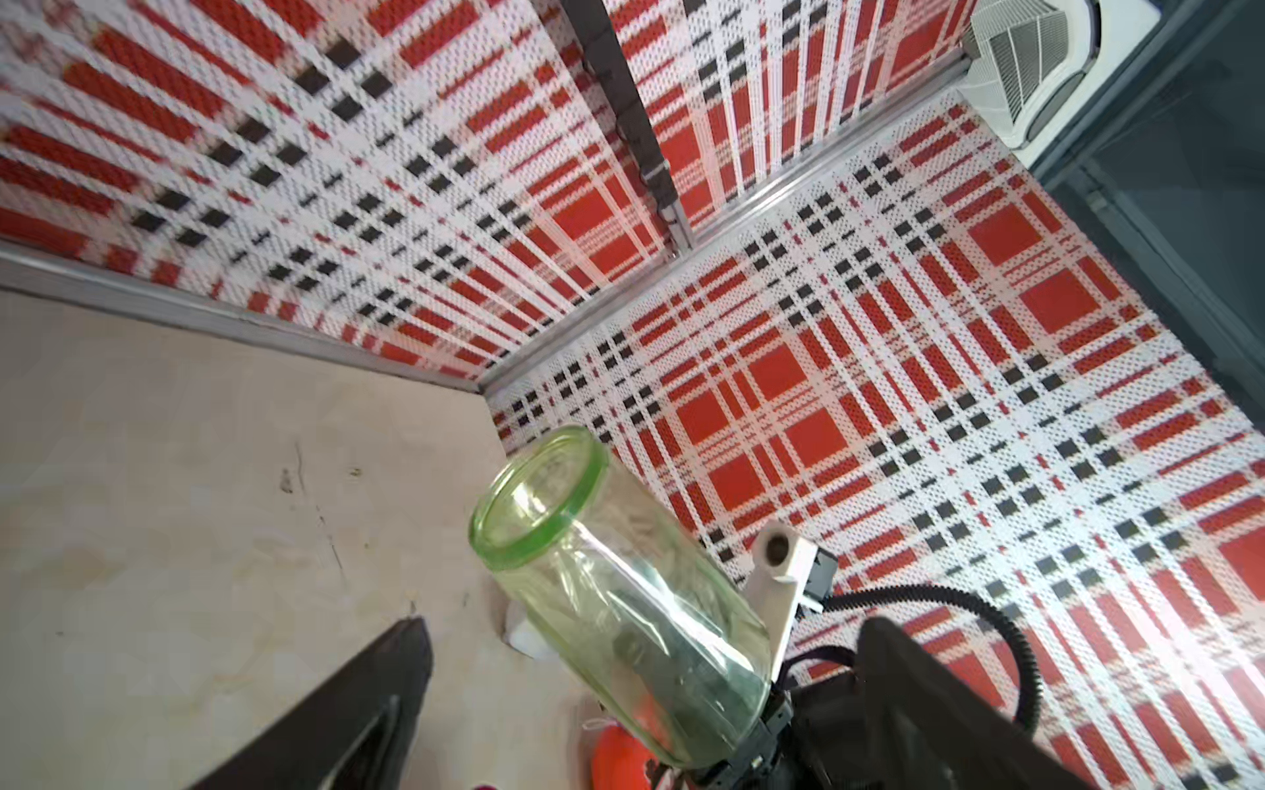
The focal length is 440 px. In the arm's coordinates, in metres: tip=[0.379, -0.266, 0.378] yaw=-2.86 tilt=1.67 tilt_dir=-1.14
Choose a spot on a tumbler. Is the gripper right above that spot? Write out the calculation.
Tumbler: pixel (616, 602)
Spot straight below the gripper: below the image
Gap right in the image ~ 0.024 m
Gap up in the image ~ 0.051 m
Image right, in the arm's axes = (cos(yaw), sin(yaw)) = (cos(-2.86), sin(-2.86)) = (-0.961, -0.278)
Image up, in the arm's axes = (-sin(yaw), cos(yaw)) = (0.278, -0.961)
Move = gap right * image right + gap up * image up = 0.024 * (-0.961, -0.278) + 0.051 * (0.278, -0.961) = (-0.009, -0.056) m
Target = tip + move = (0.379, -0.266) + (-0.009, -0.056) = (0.370, -0.322) m
Length of the move = sqrt((-0.009)**2 + (-0.056)**2) = 0.057 m
Lined up (within 0.02 m)? 0.057 >= 0.02, so no
